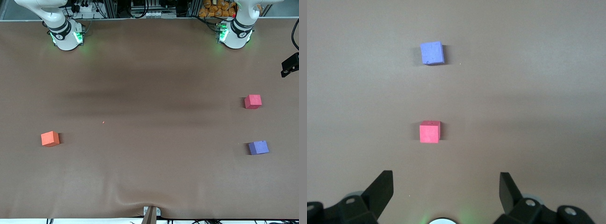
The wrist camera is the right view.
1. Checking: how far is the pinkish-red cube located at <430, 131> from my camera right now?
The pinkish-red cube located at <430, 131> sits 586 millimeters from the camera.
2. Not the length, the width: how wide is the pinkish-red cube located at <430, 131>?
The real-world width of the pinkish-red cube located at <430, 131> is close to 66 millimeters.
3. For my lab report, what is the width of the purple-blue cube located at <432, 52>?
The width of the purple-blue cube located at <432, 52> is 67 millimeters.
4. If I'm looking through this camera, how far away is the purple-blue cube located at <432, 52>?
From the viewpoint of this photo, the purple-blue cube located at <432, 52> is 536 millimeters away.
